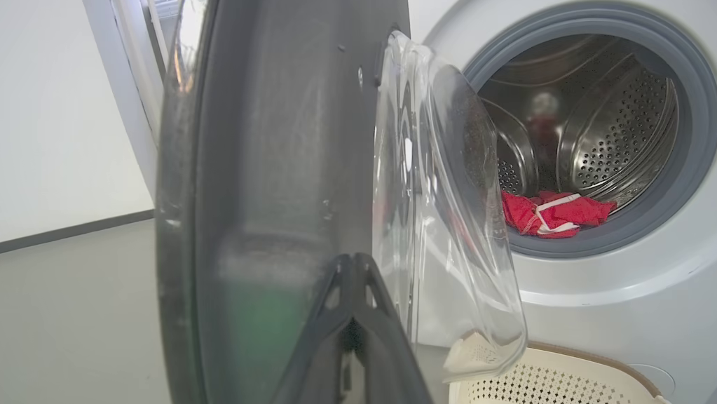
| distance camera to point (541,395) | 0.58 m |
| depth reading for point (575,211) | 0.55 m |
| point (88,86) ↔ point (542,288) distance | 1.66 m |
| proximity winner point (542,288) vs point (33,144) | point (542,288) |
| distance camera to point (78,262) | 1.26 m |
| point (88,86) depth | 1.32 m |
